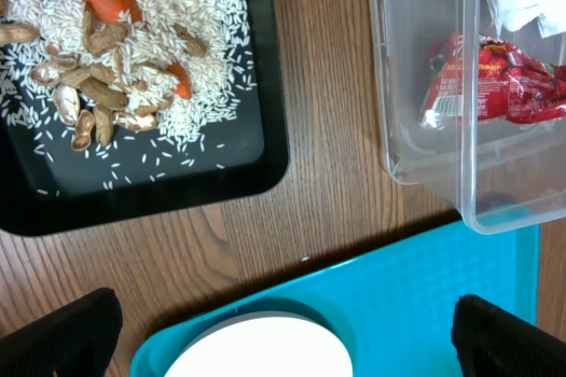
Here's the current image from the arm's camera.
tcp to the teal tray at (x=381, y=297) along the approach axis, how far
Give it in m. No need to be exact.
0.19 m
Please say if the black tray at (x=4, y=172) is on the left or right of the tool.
Left
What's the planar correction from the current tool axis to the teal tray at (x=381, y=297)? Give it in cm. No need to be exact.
Right: 9 cm and down: 18 cm
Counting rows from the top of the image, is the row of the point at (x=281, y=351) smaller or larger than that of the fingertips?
Larger
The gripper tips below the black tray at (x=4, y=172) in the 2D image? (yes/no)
Yes
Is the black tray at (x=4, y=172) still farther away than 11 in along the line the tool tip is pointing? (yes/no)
No
